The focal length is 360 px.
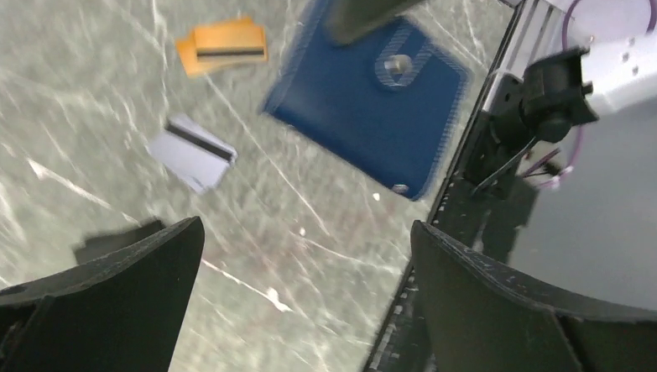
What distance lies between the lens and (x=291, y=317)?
15.97 inches

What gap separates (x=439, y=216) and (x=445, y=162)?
0.080 meters

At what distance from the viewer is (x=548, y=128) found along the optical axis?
0.423 m

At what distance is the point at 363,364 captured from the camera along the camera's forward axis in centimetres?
41.1

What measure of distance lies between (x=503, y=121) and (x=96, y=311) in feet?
1.733

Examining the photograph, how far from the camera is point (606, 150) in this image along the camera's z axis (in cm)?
58.2

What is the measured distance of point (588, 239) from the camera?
1.731ft

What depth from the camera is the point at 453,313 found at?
4.07 inches

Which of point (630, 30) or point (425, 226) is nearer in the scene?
point (425, 226)

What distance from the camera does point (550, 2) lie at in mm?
639

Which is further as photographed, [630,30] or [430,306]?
[630,30]

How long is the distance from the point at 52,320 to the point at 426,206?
454 millimetres

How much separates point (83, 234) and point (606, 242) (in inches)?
27.03

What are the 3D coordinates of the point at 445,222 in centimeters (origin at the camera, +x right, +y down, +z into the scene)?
(15.3, 4.9, 48.0)

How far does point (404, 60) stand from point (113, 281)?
6.21 inches

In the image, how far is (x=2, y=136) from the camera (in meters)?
0.383

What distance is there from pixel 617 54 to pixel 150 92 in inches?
20.22

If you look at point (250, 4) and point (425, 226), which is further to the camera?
point (250, 4)

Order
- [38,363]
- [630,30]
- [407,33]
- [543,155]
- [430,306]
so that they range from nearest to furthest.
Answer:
1. [38,363]
2. [430,306]
3. [407,33]
4. [543,155]
5. [630,30]

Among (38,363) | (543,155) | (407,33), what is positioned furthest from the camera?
(543,155)

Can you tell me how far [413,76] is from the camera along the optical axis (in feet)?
0.610

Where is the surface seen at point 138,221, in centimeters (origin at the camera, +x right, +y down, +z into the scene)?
(-21.0, 3.9, 39.3)

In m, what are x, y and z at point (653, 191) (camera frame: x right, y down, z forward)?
(0.517, 0.008, 0.583)
